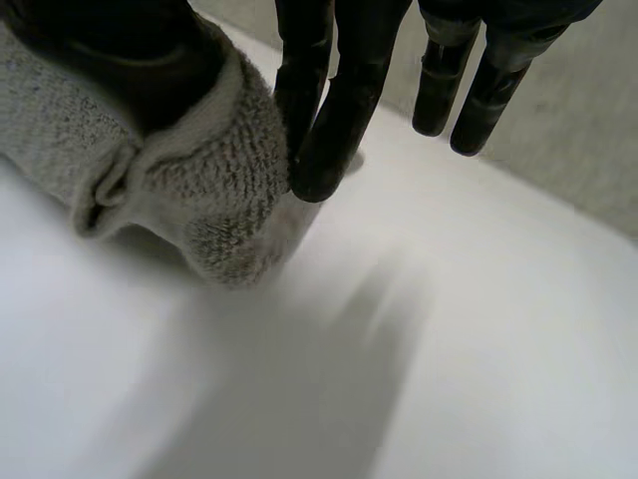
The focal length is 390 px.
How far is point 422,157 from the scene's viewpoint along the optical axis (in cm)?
56.7

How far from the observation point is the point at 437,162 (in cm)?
57.0

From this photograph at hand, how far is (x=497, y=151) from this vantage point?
0.639m

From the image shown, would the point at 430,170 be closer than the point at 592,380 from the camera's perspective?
No

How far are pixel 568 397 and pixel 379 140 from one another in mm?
377

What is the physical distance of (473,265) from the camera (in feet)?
1.374

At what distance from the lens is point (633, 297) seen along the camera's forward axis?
478mm

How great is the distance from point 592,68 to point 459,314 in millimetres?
440

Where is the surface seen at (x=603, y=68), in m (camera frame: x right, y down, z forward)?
(0.399, -0.233, 0.539)

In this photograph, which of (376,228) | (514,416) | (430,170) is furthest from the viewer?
(430,170)

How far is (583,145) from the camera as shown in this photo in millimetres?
583

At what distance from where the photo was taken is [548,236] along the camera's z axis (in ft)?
1.703

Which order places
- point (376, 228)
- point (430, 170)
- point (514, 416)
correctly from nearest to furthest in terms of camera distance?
point (514, 416) → point (376, 228) → point (430, 170)

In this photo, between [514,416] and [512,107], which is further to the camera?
[512,107]

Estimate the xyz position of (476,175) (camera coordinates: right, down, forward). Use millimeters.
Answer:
(239, -91, 585)

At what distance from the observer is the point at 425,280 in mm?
378

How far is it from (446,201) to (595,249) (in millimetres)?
234

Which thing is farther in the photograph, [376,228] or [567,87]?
[567,87]

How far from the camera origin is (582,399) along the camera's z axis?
1.124ft

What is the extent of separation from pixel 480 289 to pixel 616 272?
0.253 meters

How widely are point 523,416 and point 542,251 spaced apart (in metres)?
0.243

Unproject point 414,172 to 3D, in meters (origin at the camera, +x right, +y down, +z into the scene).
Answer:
(0.131, -0.085, 0.522)

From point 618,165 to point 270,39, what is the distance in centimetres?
61.7
